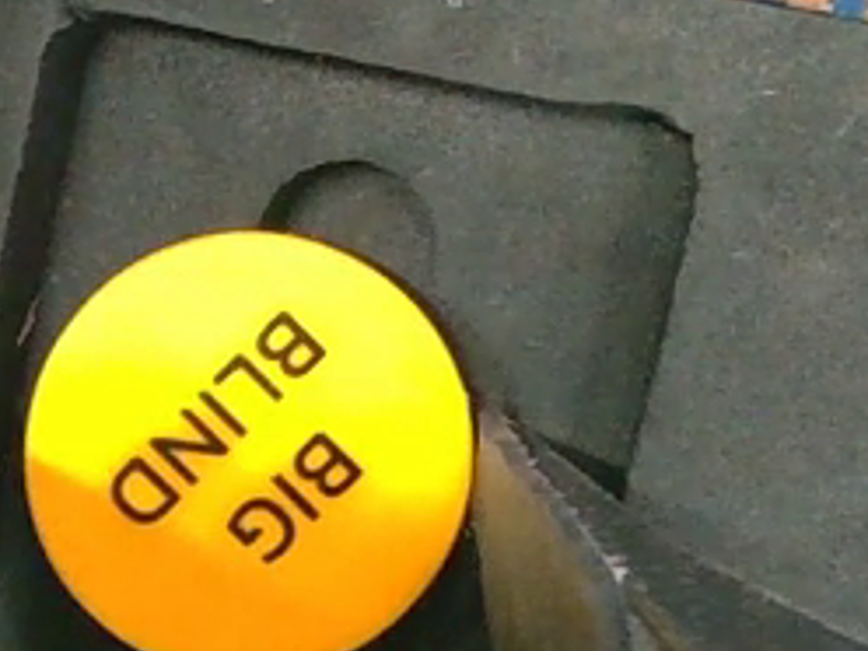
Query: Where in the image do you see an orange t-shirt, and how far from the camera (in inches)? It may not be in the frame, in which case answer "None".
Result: None
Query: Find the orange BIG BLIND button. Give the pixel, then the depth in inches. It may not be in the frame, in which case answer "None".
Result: (250, 439), 5 in
